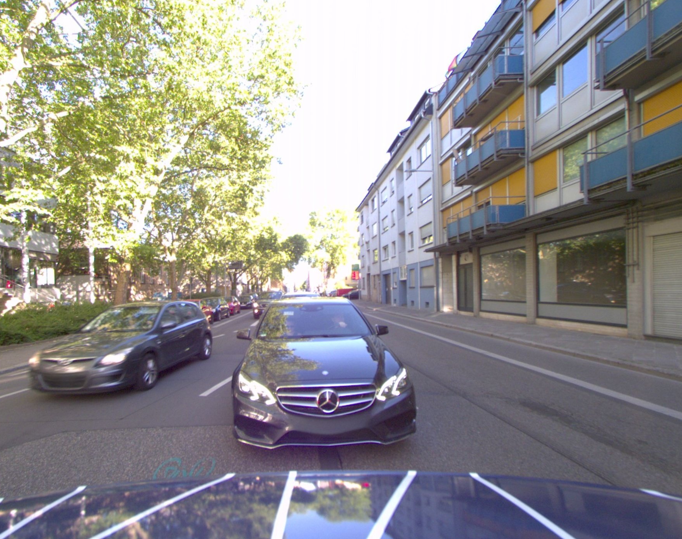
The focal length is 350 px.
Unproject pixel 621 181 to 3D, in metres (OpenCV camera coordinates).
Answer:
(6.09, -1.89, 8.95)

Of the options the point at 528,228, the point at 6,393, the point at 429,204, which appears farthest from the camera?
the point at 429,204

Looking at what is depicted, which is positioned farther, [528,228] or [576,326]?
[528,228]

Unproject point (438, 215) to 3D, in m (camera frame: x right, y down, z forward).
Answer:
(5.62, -3.16, 22.49)

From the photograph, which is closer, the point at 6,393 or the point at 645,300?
the point at 6,393

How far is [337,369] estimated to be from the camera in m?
3.49

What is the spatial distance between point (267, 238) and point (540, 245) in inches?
1274

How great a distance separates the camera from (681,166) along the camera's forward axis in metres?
7.81

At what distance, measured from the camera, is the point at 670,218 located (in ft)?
31.1

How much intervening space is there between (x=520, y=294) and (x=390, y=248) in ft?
54.8

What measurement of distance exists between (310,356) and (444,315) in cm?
1800

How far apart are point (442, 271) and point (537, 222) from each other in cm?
976

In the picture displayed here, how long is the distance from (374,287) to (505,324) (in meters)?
26.2

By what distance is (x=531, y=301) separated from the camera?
555 inches

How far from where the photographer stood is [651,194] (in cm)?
902

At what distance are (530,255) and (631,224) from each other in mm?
3968

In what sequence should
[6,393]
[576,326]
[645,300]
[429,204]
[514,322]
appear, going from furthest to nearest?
[429,204], [514,322], [576,326], [645,300], [6,393]

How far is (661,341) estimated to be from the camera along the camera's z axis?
9.54m

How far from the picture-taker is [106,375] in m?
4.70

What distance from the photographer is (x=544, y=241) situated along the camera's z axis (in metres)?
13.6

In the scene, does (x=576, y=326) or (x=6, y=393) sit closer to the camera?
(x=6, y=393)

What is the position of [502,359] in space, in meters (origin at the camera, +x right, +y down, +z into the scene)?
(3.73, 2.17, 8.81)

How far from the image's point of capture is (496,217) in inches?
558
